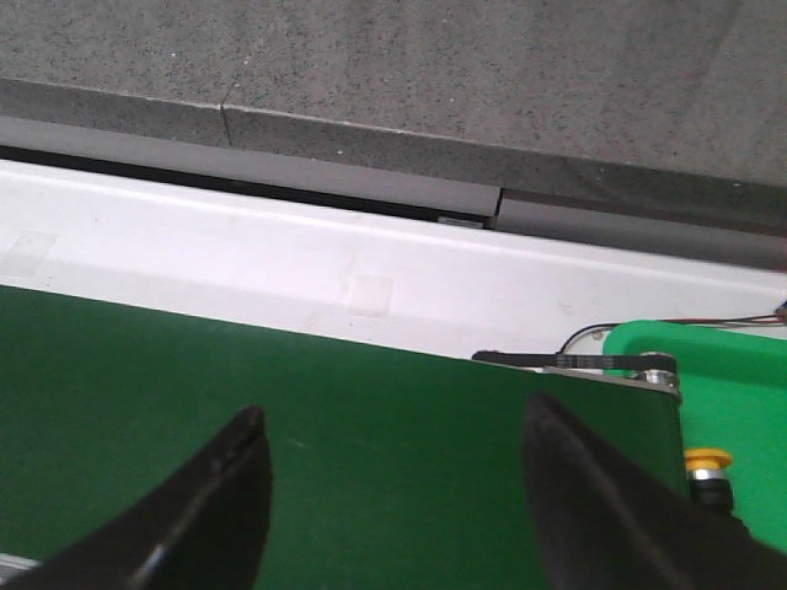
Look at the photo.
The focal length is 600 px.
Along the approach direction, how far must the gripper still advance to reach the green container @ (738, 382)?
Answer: Close to 26.1 centimetres.
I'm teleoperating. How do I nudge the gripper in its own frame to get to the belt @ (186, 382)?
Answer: In the end effector's own frame, reaching the belt @ (186, 382) takes a move of 11.5 centimetres left, 9.9 centimetres down and 19.7 centimetres forward.
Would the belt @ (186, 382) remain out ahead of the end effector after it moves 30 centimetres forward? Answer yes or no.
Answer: no
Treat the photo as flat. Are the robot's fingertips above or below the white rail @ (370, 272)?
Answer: In the photo, the robot's fingertips are below the white rail @ (370, 272).
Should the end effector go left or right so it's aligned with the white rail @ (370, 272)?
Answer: Left, I think.
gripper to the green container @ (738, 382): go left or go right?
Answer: right
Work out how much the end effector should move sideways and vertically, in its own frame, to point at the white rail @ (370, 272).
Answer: To line the gripper up with the white rail @ (370, 272) in its own frame, it should move 1.7 centimetres left and 8.6 centimetres down.
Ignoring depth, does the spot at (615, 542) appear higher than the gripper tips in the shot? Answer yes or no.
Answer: No.
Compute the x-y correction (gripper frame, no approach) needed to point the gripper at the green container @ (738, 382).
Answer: It's 23.4 centimetres right and 13.8 centimetres down in the gripper's frame.
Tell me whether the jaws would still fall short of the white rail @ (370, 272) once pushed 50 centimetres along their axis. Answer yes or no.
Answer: no
